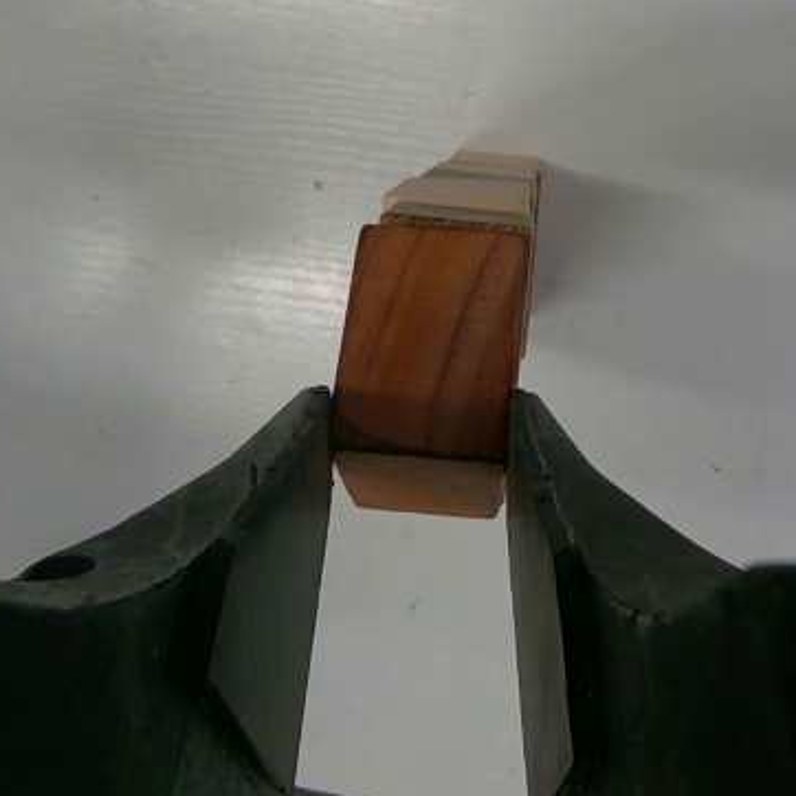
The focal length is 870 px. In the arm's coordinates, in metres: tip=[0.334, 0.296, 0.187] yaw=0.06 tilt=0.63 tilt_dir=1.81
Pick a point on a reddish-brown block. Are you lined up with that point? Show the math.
Reddish-brown block: at (429, 344)
Where the gripper would land if lowered vertically: (419, 412)
Offset right in the picture ≈ 0.002 m
Offset up in the picture ≈ 0.012 m
Picture right, in the arm's axes = (cos(yaw), sin(yaw)) = (cos(0.06), sin(0.06)) = (0.998, 0.060)
Picture up, in the arm's axes = (-sin(yaw), cos(yaw)) = (-0.060, 0.998)
Move = offset right × picture right + offset up × picture up = 0.002 × (0.998, 0.060) + 0.012 × (-0.060, 0.998) = (0.001, 0.012) m
Goal = tip + move = (0.334, 0.296) + (0.001, 0.012) = (0.335, 0.308) m
Length of the move = √(0.001² + 0.012²) = 0.012 m
Lined up (within 0.02 m)? 0.012 < 0.02, so yes
